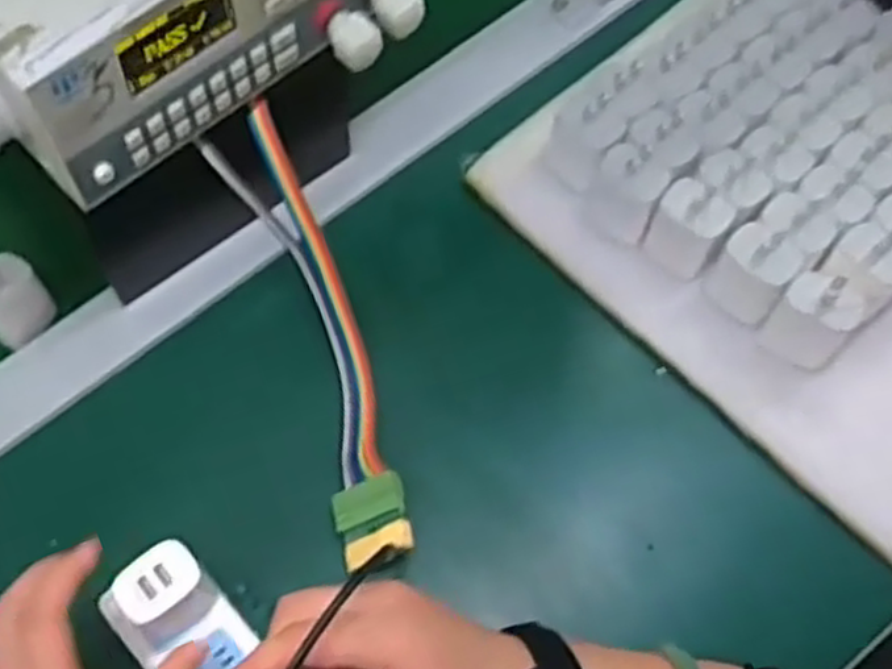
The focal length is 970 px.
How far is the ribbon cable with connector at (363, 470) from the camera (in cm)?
55.0
